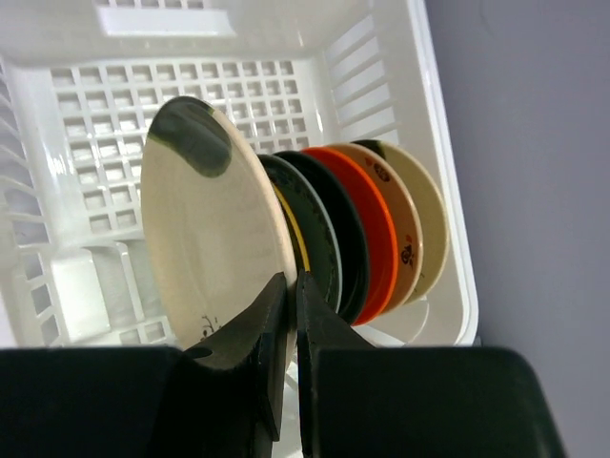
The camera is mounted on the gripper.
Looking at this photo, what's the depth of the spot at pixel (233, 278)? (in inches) I'd say 7.6 inches.
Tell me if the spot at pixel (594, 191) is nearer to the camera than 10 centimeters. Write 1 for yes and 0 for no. 0
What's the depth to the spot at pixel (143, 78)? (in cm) 32.8 centimeters from the camera.
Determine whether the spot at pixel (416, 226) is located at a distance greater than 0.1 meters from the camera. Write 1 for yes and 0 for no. 1
